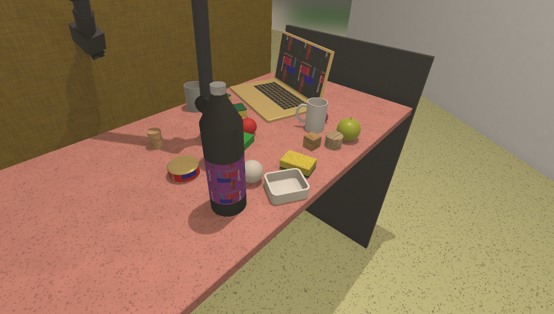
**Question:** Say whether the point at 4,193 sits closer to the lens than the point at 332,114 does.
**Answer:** Yes.

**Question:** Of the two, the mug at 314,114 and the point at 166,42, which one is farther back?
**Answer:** point at 166,42

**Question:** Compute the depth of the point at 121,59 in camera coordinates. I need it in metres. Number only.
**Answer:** 1.024

